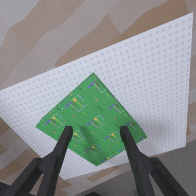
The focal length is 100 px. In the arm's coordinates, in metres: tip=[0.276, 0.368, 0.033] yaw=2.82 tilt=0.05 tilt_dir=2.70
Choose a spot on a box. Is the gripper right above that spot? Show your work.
Box: at (91, 121)
Going straight down, the gripper lands at: (95, 115)
Error right in the image ~ -0.007 m
Error up in the image ~ -0.013 m
Image right, in the arm's axes = (cos(yaw), sin(yaw)) = (cos(2.82), sin(2.82)) = (-0.949, 0.316)
Image up, in the arm's axes = (-sin(yaw), cos(yaw)) = (-0.316, -0.949)
Move = error right * image right + error up * image up = -0.007 * (-0.949, 0.316) + (-0.013) * (-0.316, -0.949) = (0.011, 0.010) m
Goal = tip + move = (0.276, 0.368) + (0.011, 0.010) = (0.287, 0.378) m
Length of the move = sqrt(0.011**2 + 0.010**2) = 0.015 m
Lined up (within 0.02 m)? 0.015 < 0.02, so yes
